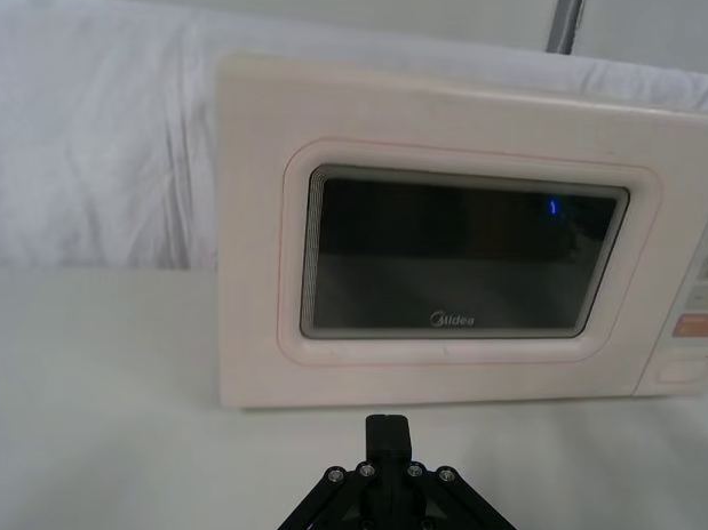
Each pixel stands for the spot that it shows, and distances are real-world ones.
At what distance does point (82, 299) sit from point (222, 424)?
9.98 inches

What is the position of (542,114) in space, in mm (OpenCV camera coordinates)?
(116, -93, 277)

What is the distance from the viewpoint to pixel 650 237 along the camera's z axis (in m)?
0.33

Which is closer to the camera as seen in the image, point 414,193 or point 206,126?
point 414,193

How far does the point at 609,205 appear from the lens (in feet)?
1.04

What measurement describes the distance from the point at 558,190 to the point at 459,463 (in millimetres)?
207

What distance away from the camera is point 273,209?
0.899 feet

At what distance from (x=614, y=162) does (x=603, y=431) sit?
0.724ft

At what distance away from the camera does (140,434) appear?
330 millimetres

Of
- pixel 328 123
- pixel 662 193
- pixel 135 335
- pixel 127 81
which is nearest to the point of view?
pixel 328 123

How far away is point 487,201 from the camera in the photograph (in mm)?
302

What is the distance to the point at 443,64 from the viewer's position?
1.907 feet

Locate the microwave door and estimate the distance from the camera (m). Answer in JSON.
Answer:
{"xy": [463, 266], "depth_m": 0.324}

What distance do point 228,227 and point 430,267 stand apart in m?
0.14

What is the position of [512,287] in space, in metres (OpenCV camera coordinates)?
(0.119, 0.017, 0.339)

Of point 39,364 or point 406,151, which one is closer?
point 406,151

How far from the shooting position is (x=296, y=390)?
0.34m

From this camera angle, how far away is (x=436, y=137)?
0.889 ft
